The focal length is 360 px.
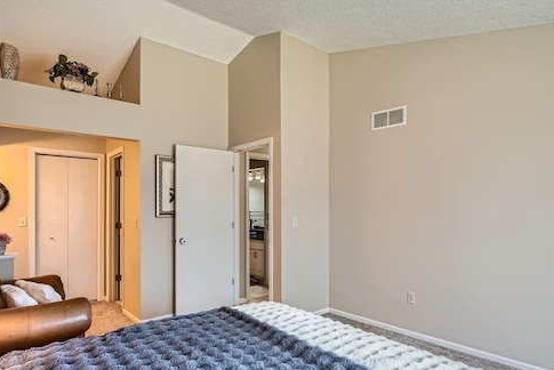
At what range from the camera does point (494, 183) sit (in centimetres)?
288

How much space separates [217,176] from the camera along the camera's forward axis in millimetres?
4287

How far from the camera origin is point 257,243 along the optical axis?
562 centimetres

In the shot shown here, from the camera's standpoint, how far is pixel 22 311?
2.04 meters

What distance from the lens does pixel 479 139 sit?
9.82 feet

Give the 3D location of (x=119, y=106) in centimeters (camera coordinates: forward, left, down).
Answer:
(375, 163, -80)

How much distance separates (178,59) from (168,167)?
126cm

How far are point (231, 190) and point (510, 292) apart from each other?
3.02 metres

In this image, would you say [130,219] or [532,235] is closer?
[532,235]

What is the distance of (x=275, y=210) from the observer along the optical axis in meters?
3.76

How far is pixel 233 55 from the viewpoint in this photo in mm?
4503

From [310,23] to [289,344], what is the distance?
2907 millimetres

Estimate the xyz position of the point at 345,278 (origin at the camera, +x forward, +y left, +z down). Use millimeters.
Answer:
(3924, -770, 1051)

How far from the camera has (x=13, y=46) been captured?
3441 mm

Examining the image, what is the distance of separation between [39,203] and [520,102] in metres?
5.09

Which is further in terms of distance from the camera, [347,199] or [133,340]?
[347,199]

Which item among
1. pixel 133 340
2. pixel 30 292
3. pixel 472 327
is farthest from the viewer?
pixel 472 327

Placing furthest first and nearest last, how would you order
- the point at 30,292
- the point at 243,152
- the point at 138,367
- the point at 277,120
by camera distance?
the point at 243,152, the point at 277,120, the point at 30,292, the point at 138,367

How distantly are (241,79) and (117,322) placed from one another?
3.16 m

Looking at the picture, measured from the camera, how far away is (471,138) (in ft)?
9.98

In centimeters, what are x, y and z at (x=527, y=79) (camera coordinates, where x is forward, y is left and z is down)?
(278, -193, -81)

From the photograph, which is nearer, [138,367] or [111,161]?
[138,367]

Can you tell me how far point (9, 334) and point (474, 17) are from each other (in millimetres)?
3794
